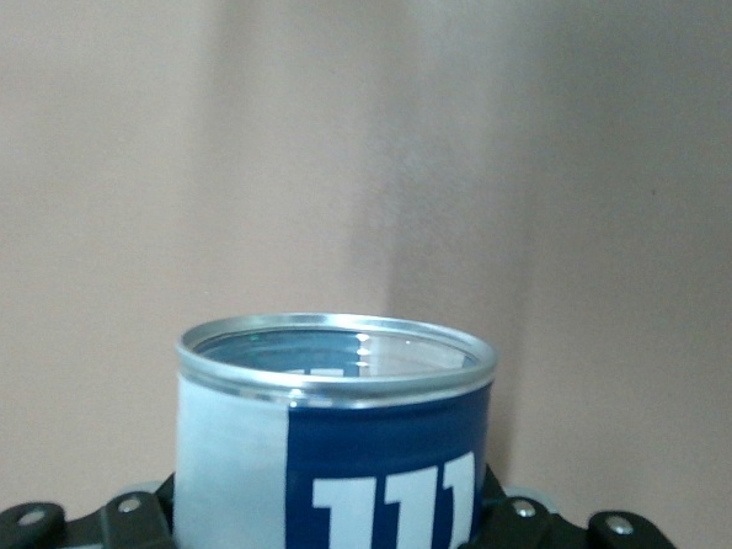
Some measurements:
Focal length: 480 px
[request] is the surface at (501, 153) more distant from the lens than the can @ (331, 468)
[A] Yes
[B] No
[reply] A
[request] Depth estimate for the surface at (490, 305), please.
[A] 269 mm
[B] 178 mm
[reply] A
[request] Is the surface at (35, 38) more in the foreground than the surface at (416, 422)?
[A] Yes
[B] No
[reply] B
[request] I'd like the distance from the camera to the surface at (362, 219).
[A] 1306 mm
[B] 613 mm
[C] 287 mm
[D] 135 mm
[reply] C
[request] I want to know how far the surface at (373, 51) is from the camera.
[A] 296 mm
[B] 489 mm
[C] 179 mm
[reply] A
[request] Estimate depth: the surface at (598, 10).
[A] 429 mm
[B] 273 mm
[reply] B
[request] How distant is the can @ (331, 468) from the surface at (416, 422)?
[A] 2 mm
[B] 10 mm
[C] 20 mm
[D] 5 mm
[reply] C
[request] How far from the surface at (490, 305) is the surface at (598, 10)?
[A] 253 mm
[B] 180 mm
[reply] B
